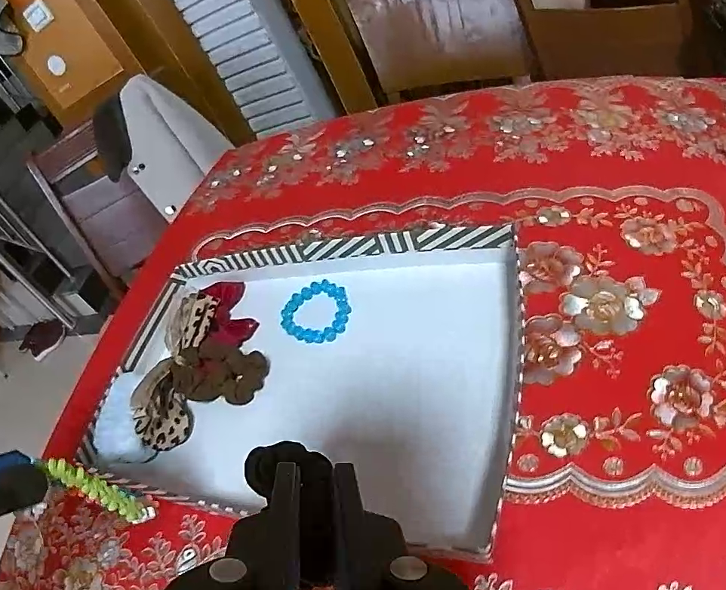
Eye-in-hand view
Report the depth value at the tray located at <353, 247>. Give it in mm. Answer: 380 millimeters.
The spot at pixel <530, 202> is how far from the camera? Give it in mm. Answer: Depth: 396 millimeters.
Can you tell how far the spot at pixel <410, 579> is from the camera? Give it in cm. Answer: The spot at pixel <410, 579> sits about 7.1 centimeters away.
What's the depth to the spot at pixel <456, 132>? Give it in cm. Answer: 52.0 centimeters, roughly.
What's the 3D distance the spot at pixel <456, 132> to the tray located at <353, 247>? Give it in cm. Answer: I get 24.0 centimeters.
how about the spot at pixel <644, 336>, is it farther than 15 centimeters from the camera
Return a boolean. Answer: True
